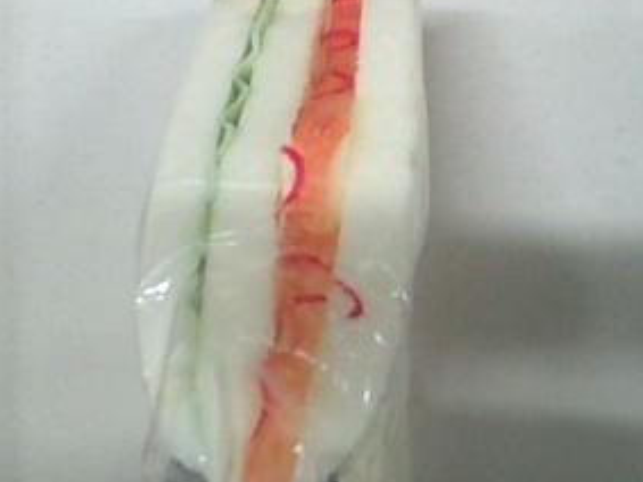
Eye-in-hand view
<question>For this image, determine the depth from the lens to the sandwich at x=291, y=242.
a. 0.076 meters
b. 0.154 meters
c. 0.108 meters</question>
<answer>b</answer>
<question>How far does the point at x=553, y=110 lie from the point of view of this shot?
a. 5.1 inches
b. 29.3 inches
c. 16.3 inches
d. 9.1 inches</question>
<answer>d</answer>
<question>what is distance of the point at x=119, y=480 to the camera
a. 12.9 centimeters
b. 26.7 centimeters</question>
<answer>b</answer>
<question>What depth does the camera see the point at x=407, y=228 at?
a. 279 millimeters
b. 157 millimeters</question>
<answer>b</answer>
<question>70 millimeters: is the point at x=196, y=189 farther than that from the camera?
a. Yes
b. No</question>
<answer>a</answer>
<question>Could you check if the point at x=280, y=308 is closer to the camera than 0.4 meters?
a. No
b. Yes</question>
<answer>b</answer>
